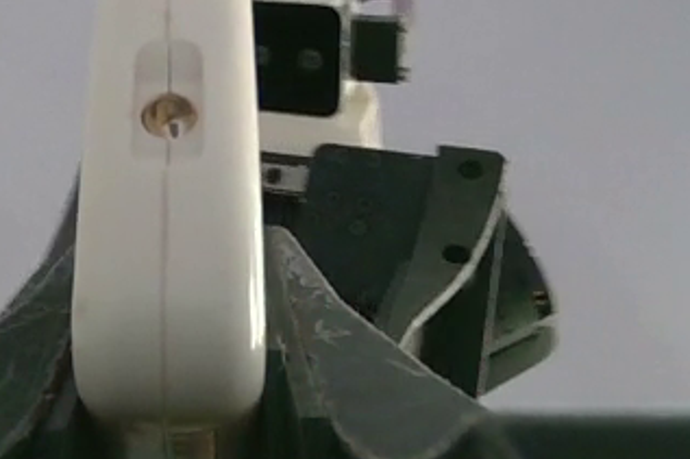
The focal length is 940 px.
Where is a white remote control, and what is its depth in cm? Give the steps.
Pixel: (166, 220)
Edges: (77, 265), (262, 265)
Apparent span = 262 - 77 = 185 px
Real span ~ 1.7 cm
Distance from the camera = focal length * real span / apparent span = 940 * 1.7 / 185 = 8.6 cm
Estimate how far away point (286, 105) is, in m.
0.323
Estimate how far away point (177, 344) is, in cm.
8.3
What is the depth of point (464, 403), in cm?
8.1
